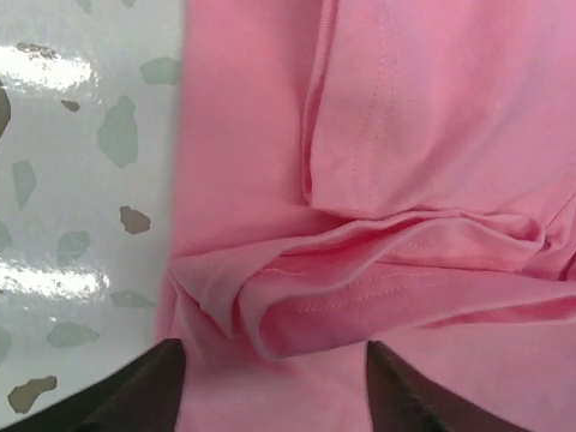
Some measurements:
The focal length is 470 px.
Query: Need depth of the pink cloth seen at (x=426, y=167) from the camera.
Result: ~16.3 centimeters.
Query: In which direction and by how much should the end effector translate sideways to align with the pink cloth?
Result: Right by 5.3 centimeters.
